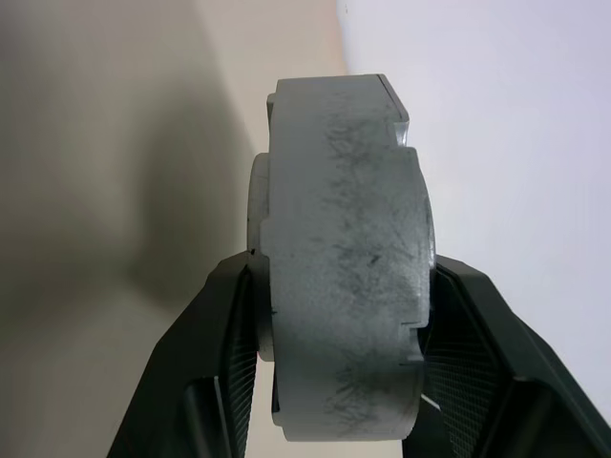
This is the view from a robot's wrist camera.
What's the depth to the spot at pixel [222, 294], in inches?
2.8 inches from the camera.
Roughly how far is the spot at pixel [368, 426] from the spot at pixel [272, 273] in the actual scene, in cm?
I get 3.8 centimetres.
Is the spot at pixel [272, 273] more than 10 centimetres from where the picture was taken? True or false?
false
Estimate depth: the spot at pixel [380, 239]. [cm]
Looks like 6.9 centimetres.
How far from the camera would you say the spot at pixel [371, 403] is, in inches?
About 2.9 inches.
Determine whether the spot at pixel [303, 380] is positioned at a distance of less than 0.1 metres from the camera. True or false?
true
